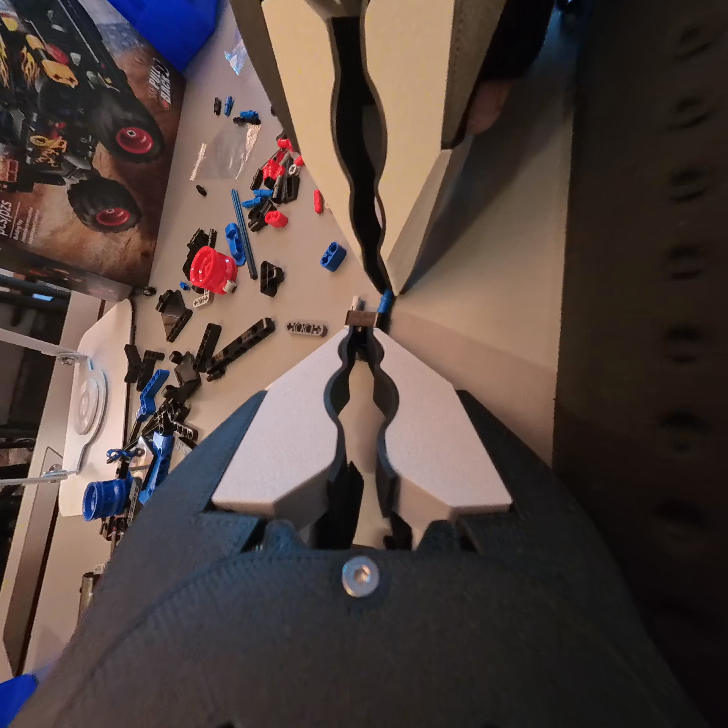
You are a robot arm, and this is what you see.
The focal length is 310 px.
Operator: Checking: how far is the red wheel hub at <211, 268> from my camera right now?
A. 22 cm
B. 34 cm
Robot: A
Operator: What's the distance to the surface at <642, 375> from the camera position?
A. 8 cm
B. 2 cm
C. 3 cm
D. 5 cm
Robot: A
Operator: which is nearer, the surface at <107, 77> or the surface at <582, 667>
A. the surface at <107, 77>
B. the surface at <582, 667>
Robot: B
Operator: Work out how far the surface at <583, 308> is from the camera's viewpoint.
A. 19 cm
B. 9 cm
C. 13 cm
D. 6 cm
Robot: B
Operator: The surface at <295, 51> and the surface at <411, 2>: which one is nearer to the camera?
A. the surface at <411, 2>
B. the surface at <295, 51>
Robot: A
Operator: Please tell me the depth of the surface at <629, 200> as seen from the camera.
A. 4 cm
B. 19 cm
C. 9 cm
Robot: C
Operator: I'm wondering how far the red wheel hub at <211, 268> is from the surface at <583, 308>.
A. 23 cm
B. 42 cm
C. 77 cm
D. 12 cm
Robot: A
